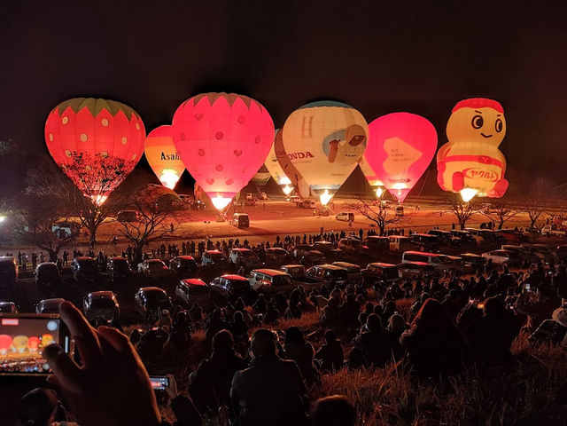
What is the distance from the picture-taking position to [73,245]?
91.4ft

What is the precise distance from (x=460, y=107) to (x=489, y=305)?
3702 cm

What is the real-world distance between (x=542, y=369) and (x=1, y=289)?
17.7 meters

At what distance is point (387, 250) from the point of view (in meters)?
27.1

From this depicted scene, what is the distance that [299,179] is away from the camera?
140 ft

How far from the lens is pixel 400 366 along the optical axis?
212 inches

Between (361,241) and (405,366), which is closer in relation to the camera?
(405,366)

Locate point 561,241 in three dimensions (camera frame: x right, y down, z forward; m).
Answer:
(20.14, 2.09, 32.34)

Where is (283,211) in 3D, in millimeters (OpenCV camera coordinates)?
(54, -161, 53906)

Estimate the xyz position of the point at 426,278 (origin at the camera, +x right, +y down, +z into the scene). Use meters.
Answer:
(5.84, 2.66, 18.22)

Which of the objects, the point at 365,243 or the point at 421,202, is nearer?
the point at 365,243

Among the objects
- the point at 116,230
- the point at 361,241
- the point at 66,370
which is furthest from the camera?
the point at 116,230

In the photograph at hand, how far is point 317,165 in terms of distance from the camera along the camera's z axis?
101 ft

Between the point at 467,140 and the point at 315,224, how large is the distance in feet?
49.3

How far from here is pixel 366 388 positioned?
4582mm

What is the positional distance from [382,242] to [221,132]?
11597 millimetres

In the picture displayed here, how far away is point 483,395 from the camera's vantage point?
4.15 meters

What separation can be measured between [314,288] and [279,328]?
568 centimetres

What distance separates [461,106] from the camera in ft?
126

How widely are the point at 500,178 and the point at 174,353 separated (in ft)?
135

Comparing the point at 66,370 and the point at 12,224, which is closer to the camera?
the point at 66,370

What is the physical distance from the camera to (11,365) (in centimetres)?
343

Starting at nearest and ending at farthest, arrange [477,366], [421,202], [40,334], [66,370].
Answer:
[66,370]
[40,334]
[477,366]
[421,202]
